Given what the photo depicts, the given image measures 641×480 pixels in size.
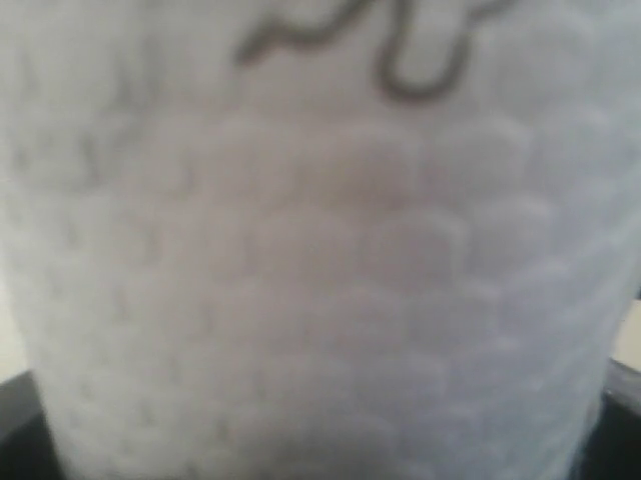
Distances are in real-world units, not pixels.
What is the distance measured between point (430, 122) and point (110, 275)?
3.5cm

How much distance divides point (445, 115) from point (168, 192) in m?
0.027

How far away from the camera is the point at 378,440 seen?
5.7 cm

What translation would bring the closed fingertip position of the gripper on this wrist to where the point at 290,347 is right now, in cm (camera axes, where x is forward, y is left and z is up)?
(-6.8, 0.5, 1.8)

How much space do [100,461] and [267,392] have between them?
26 millimetres

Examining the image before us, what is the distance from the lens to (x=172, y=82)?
4.4cm

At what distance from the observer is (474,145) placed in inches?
1.80

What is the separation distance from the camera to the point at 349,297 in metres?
0.050

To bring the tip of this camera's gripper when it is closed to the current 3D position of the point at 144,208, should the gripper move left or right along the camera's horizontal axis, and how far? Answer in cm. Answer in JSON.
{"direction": "left", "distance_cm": 1.8}

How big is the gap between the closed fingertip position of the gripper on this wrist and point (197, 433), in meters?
0.064

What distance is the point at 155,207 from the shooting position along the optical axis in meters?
0.048

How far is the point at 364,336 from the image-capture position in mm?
52

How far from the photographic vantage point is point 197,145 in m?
0.045

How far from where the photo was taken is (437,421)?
56 mm

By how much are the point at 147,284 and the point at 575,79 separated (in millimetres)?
45

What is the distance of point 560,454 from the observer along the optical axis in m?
0.066

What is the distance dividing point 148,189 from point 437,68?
29 millimetres

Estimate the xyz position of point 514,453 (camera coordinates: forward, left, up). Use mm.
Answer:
(56, -22, -26)

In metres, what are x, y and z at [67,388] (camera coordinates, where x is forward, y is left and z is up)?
(0.060, 0.030, -0.021)

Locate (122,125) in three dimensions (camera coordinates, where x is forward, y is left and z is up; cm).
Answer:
(4.5, 1.8, 0.8)
